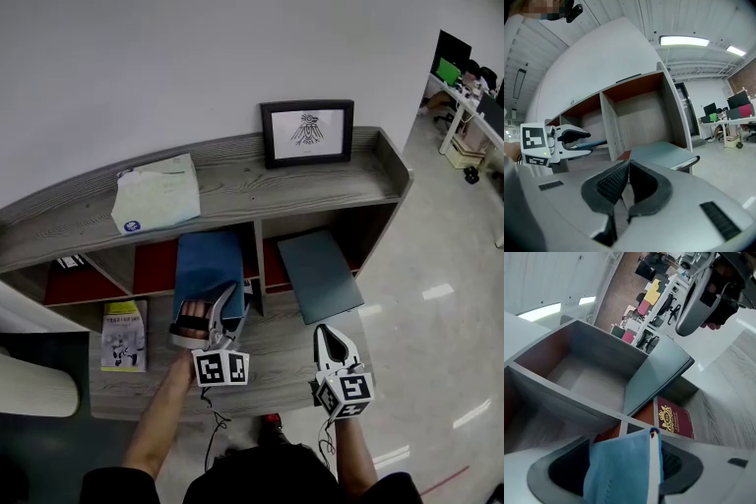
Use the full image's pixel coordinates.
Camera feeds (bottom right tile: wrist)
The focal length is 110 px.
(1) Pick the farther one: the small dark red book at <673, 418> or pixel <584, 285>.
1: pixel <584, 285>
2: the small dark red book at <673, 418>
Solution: 1: pixel <584, 285>
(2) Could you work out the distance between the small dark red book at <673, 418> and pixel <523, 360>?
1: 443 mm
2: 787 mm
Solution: 1: 443 mm
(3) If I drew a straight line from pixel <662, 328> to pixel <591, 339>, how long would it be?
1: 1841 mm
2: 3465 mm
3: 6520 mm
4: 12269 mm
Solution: 2: 3465 mm
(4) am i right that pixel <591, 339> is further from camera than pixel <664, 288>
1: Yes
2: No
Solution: 2: No
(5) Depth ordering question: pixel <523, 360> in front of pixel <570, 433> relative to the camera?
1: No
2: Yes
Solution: 2: Yes
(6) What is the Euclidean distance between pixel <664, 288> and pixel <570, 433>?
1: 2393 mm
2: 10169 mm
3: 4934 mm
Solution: 1: 2393 mm
